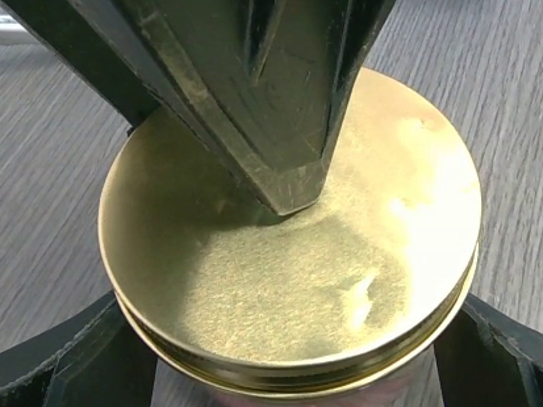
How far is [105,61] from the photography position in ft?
0.381

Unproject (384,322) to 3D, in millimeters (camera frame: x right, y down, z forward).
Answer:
(20, 21, 90)

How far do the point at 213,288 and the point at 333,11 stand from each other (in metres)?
0.053

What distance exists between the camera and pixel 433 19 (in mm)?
232

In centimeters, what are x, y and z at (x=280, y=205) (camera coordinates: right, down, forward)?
(0.2, 0.0, 9.9)

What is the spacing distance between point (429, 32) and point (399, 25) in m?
0.014

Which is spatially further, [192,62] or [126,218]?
[126,218]

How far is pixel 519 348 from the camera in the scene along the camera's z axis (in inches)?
3.44

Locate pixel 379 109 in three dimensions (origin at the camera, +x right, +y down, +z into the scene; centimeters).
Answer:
(2.5, -2.2, 11.9)

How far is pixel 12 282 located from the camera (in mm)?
182

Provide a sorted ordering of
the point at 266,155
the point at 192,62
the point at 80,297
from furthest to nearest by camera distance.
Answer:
the point at 80,297
the point at 266,155
the point at 192,62

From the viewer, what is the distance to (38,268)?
184mm

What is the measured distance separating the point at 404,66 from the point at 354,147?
0.398ft

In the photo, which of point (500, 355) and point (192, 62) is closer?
point (192, 62)

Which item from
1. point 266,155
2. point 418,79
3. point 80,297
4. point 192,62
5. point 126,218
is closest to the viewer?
point 192,62

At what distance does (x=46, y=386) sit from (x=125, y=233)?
0.037 metres

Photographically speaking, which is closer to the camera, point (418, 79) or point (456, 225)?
point (456, 225)

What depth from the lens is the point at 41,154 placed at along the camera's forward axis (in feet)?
0.696

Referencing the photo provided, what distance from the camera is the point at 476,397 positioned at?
0.103 meters

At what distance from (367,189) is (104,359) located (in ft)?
0.201

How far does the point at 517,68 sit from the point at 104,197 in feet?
0.585

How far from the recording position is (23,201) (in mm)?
200

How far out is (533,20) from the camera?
226 mm
